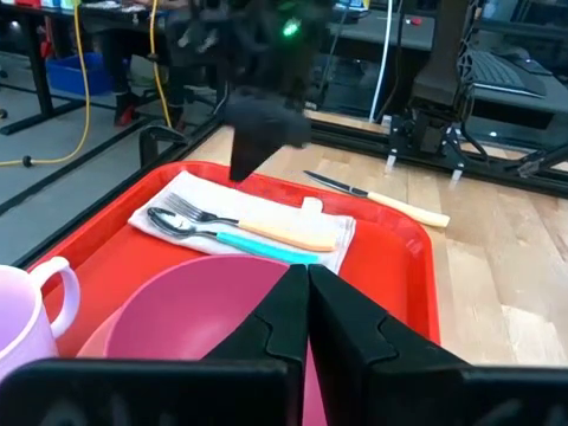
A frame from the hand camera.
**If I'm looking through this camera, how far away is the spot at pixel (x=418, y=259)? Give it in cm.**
44 centimetres

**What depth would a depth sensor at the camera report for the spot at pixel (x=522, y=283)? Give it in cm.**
45 centimetres

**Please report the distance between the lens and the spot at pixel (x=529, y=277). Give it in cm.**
46 centimetres

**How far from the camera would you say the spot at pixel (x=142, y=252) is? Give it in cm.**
40 centimetres

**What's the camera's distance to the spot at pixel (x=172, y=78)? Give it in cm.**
220 centimetres

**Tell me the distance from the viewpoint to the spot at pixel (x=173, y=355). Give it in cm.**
26 centimetres

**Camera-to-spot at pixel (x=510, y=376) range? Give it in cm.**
4 centimetres

